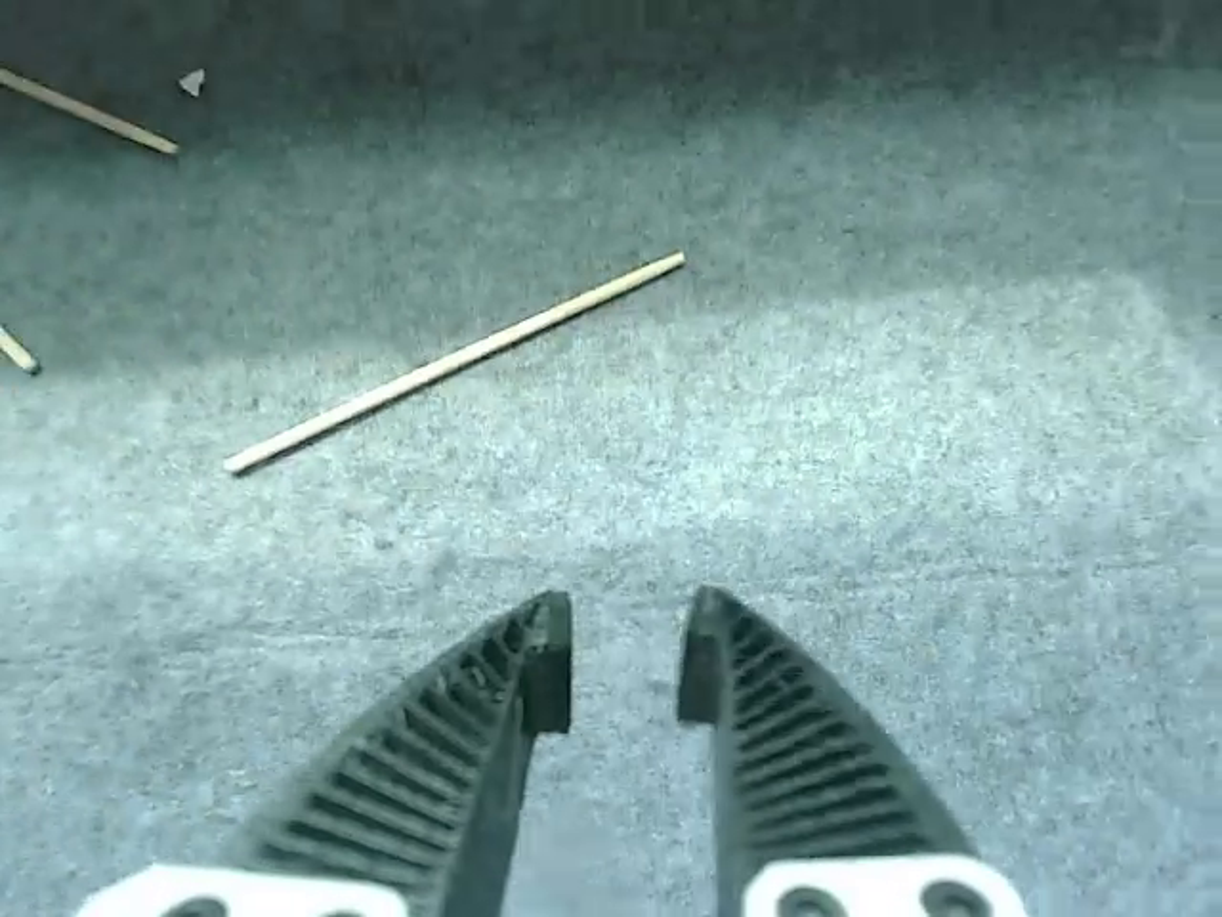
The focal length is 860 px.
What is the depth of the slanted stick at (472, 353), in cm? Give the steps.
Actual span ~ 19.4 cm
Edges: (225, 469), (682, 256)
Apparent span = sqrt((682 - 225)**2 + (469 - 256)**2) = 504 px
Depth = focal length * actual span / apparent span = 860 * 19.4 / 504 = 33.1 cm
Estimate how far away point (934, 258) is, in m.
0.356
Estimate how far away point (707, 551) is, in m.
0.323
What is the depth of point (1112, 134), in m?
0.371
